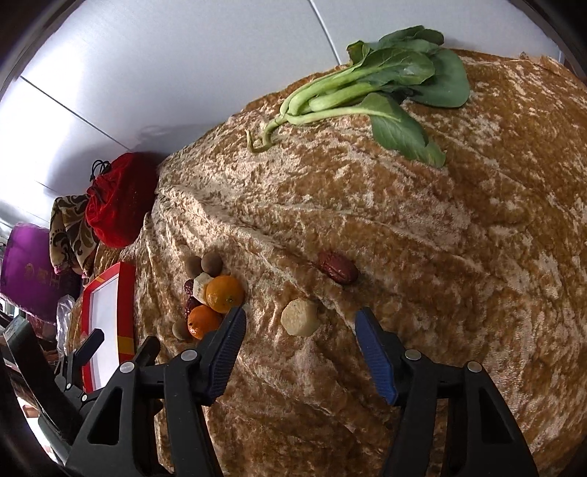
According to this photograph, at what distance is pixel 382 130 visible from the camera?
0.16 m

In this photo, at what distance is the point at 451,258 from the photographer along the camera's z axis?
0.13 m

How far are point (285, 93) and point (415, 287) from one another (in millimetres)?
285

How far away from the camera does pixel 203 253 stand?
0.23 m

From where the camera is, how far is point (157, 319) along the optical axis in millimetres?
236

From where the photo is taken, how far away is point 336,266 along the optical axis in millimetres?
154

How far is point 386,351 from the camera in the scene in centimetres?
7.8

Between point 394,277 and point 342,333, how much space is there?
2.08 inches

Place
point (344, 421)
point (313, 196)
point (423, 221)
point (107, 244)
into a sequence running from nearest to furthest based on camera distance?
point (344, 421) → point (423, 221) → point (313, 196) → point (107, 244)

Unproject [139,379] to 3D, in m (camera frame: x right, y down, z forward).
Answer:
(-0.059, 0.049, 0.058)

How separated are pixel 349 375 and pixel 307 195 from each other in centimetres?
14.4

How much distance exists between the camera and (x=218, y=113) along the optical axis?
287 mm

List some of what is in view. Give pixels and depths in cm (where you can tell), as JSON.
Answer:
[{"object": "lone red date", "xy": [338, 272], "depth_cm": 15.3}, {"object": "bok choy", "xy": [371, 92]}, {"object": "tray", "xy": [106, 312]}, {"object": "separate pale chunk", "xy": [299, 322], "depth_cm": 15.0}]

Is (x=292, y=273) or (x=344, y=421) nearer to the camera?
(x=344, y=421)

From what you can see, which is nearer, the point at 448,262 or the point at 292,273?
the point at 448,262

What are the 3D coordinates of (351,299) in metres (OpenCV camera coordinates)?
(0.037, 0.034, 0.148)

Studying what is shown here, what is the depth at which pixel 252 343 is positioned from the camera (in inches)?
6.90

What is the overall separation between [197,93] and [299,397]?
0.38 m
